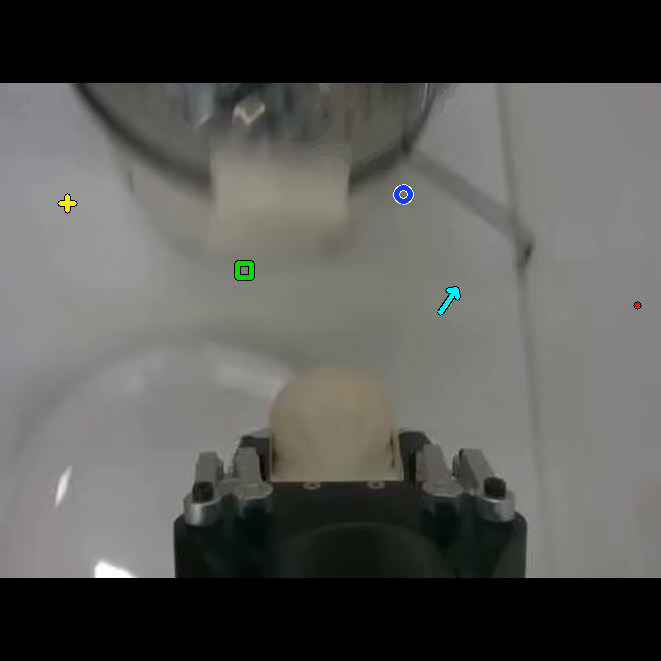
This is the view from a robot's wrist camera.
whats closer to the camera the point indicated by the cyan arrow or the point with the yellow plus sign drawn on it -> the point with the yellow plus sign drawn on it
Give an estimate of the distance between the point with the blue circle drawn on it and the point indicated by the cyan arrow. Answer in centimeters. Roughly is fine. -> 13 cm
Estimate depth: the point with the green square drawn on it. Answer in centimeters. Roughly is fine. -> 46 cm
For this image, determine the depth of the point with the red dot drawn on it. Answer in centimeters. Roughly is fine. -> 38 cm
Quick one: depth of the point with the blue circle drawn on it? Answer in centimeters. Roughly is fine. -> 52 cm
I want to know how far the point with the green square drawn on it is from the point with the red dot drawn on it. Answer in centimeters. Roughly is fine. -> 36 cm
